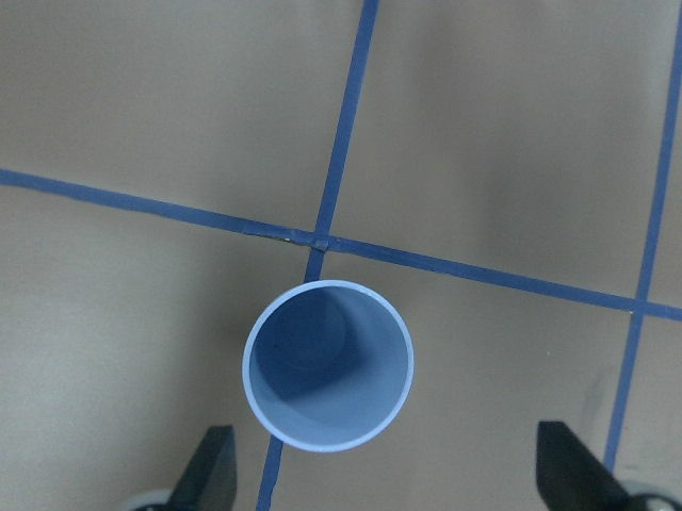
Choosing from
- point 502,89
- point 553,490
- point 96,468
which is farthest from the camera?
point 502,89

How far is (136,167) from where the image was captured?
0.31 metres

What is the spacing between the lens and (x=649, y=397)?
1.195ft

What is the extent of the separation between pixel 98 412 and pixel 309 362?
13.4 cm

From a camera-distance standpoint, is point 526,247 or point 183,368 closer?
point 183,368

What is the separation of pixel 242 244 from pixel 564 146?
23.7 cm

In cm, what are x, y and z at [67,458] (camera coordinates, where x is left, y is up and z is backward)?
(17.0, -12.4, -30.3)

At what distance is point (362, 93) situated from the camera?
1.086ft

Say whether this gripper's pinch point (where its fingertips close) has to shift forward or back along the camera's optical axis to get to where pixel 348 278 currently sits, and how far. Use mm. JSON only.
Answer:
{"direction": "forward", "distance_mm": 169}

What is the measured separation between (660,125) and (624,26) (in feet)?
0.25

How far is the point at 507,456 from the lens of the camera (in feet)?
1.14

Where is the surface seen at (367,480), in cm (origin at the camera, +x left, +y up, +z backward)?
(-1.6, -15.0, -33.1)

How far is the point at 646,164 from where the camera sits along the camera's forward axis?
1.193 feet

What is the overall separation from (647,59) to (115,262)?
399 mm

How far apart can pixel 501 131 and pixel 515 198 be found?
0.05 m

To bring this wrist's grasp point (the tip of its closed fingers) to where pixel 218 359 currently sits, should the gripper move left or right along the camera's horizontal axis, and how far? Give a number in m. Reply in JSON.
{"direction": "left", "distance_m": 0.092}

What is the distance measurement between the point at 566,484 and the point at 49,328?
0.968ft

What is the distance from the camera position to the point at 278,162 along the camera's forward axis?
323mm

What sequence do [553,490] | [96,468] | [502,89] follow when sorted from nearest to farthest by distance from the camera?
[553,490]
[96,468]
[502,89]

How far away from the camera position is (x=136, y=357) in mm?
309

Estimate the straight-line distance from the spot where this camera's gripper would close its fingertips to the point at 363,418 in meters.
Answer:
0.08

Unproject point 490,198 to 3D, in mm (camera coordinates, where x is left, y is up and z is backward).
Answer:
(-103, 41, -345)

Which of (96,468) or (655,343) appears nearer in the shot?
(96,468)

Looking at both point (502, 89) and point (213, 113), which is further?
point (502, 89)

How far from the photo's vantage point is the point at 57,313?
30.2 centimetres

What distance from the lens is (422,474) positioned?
33.7 centimetres

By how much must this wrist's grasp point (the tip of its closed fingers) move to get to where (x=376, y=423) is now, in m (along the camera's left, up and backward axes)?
(-0.003, -0.019, -0.068)
